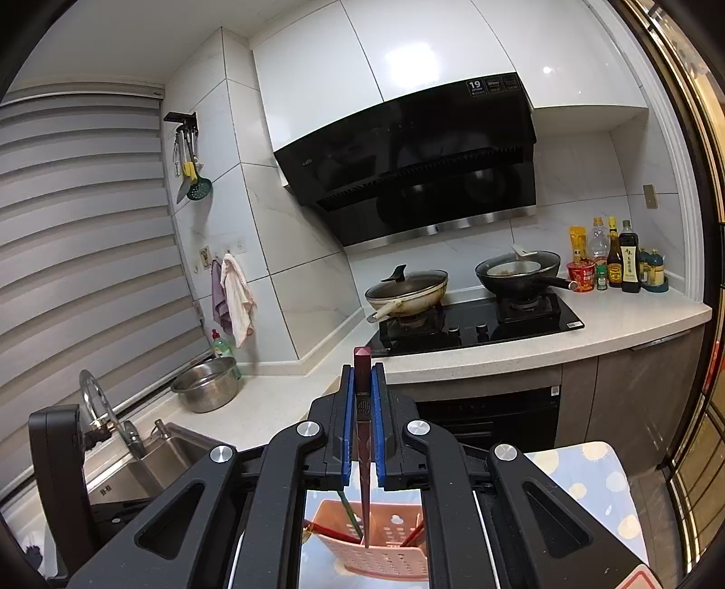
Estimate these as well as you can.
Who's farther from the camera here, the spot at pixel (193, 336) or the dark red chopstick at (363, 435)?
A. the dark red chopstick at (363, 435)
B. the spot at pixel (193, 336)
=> B. the spot at pixel (193, 336)
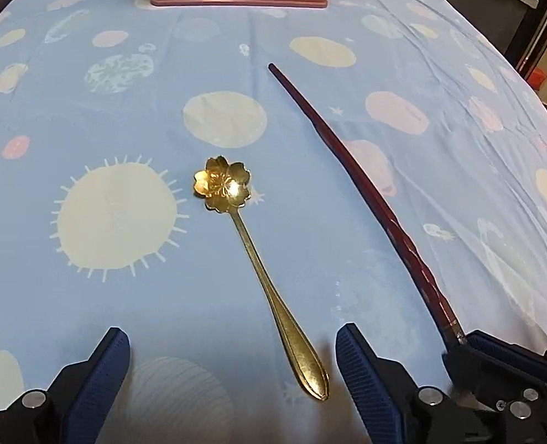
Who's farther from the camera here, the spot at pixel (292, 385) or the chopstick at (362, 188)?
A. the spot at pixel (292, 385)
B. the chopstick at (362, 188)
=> B. the chopstick at (362, 188)
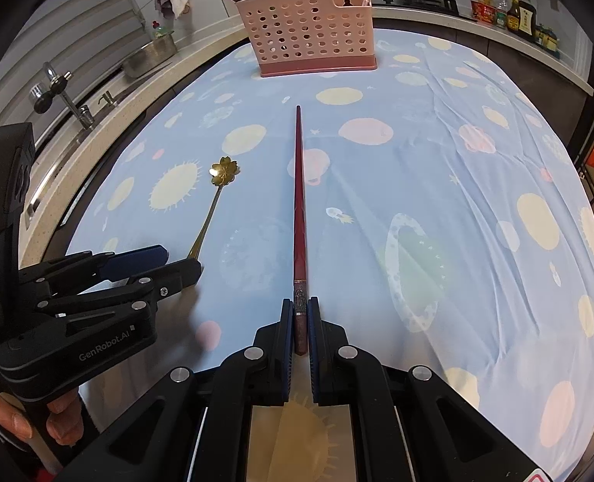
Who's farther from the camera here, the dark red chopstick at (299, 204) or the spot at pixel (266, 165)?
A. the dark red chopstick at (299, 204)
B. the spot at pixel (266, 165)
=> B. the spot at pixel (266, 165)
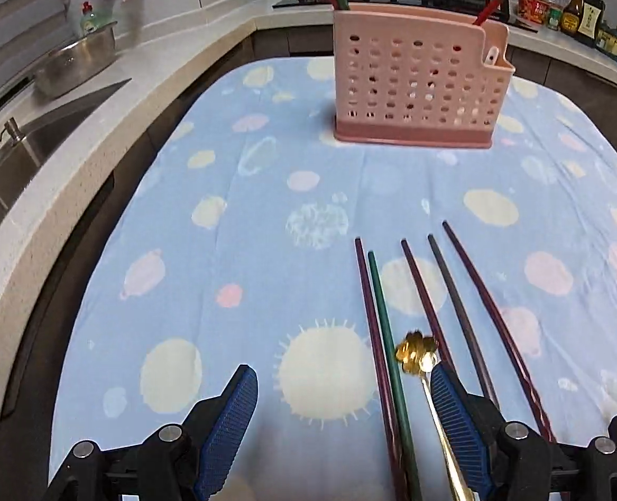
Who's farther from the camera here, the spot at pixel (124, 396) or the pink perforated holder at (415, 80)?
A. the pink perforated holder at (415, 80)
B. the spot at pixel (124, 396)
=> A. the pink perforated holder at (415, 80)
